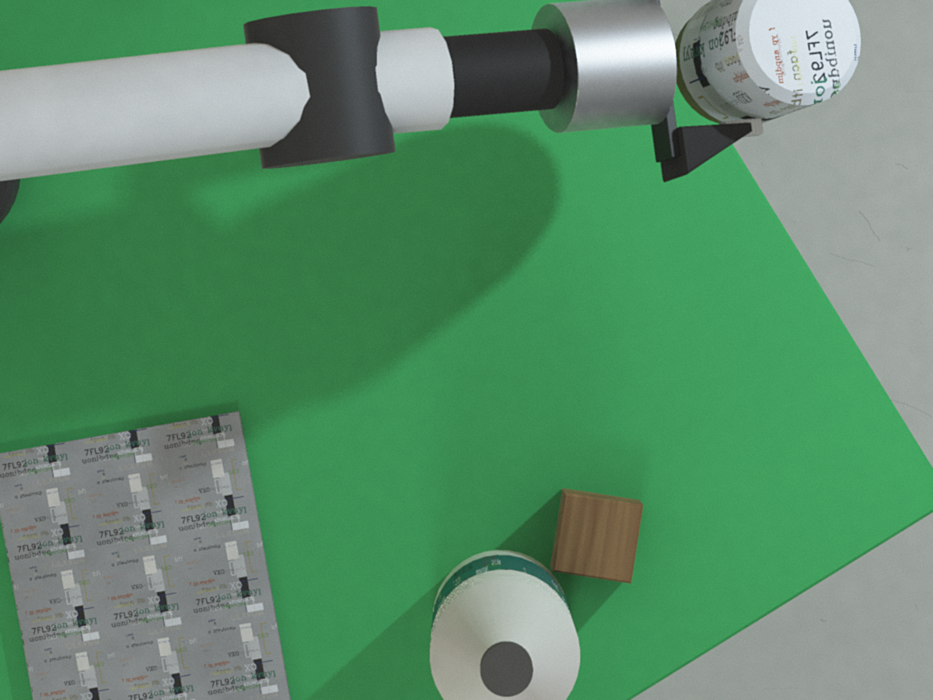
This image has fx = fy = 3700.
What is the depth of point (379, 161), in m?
2.387
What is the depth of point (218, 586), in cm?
238.4
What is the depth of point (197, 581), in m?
2.384
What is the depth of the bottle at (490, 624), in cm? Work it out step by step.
Physical span ≈ 8.3 cm
Endpoints: (431, 624), (574, 624)
Span in the image = 574 - 431 = 143 px
Distance = focal length × physical span / span in the image = 3700 × 8.3 / 143 = 214.8 cm
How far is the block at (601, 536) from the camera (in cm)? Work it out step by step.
Physical span ≈ 5.2 cm
Endpoints: (555, 529), (637, 542)
Span in the image = √((637 - 555)² + (542 - 529)²) = 83 px
Distance = focal length × physical span / span in the image = 3700 × 5.2 / 83 = 231.8 cm
